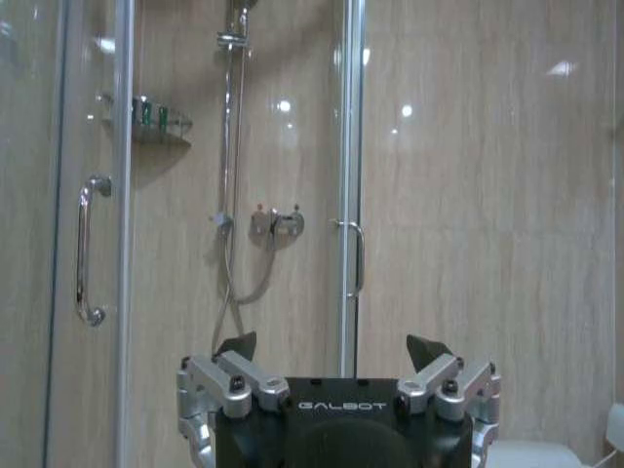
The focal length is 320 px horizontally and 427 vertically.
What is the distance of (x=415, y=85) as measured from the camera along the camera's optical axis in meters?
1.268

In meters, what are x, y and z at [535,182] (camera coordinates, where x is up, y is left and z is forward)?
(0.151, -0.865, 1.255)

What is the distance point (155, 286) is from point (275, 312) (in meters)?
0.458

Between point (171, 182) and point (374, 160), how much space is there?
2.590ft

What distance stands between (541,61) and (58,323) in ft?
5.358

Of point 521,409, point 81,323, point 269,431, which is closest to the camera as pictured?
point 269,431

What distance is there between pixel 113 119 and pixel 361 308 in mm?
941

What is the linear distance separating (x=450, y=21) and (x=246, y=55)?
0.825m

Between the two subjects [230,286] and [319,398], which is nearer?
[319,398]

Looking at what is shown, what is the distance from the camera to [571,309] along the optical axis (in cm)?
122.6

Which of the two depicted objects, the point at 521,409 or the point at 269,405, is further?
the point at 521,409

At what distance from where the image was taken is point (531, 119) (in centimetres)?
126.6

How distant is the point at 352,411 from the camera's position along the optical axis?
12.9 centimetres

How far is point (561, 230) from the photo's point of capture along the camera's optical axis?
1.245 meters

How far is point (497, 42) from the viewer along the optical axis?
4.190 feet

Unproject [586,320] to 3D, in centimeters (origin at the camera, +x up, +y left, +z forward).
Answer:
(-25.2, -104.1, 122.4)

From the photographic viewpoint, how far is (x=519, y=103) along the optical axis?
4.161 feet

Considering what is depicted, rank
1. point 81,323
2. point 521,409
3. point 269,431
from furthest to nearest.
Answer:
1. point 521,409
2. point 81,323
3. point 269,431

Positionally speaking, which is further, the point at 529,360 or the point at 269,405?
the point at 529,360

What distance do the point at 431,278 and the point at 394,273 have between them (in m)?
0.144

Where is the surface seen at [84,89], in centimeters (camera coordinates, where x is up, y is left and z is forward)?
(15.9, 34.1, 46.4)

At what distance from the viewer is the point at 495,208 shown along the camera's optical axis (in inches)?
49.13

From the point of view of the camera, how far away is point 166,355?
1.184m
